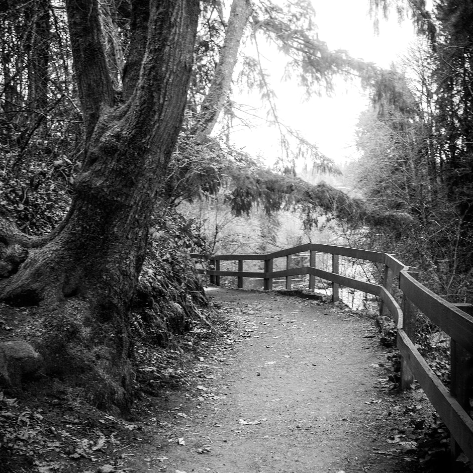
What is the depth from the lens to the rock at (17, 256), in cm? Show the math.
Edge pixels: (5, 248), (26, 259)
Actual size across the view ≈ 26.0 cm
Apparent size = √((26 − 5)² + (259 − 248)²) = 24 px
Focal length ≈ 480 px
Depth = focal length × actual size / apparent size = 480 × 26.0 / 24 = 520.0 cm
